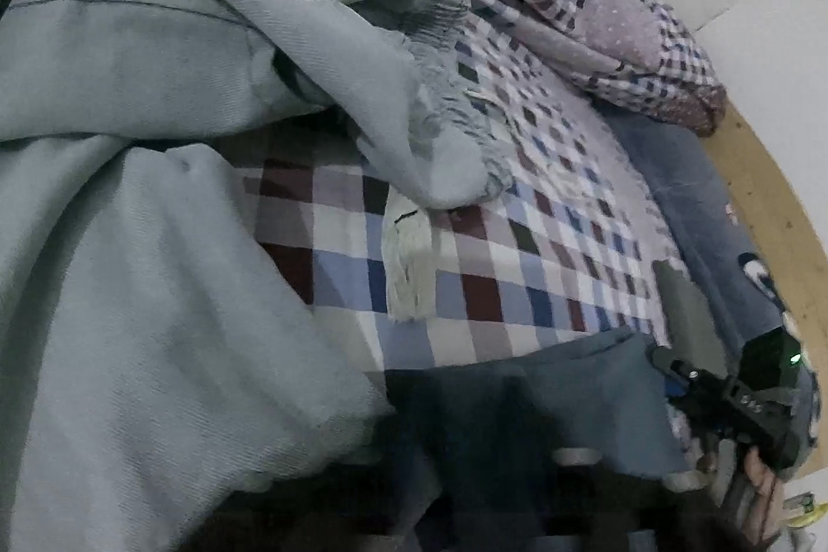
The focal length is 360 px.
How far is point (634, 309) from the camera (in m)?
0.362
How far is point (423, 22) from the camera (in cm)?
22.9
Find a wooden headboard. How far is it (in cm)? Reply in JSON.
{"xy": [765, 203], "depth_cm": 74.9}
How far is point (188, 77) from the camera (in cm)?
7.6
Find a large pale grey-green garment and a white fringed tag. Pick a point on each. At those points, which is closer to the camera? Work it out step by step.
Large pale grey-green garment: at (168, 376), depth ≈ 6.9 cm
White fringed tag: at (410, 259), depth ≈ 15.4 cm
Compare the depths: 6.9 < 15.4
Closer to the camera: large pale grey-green garment
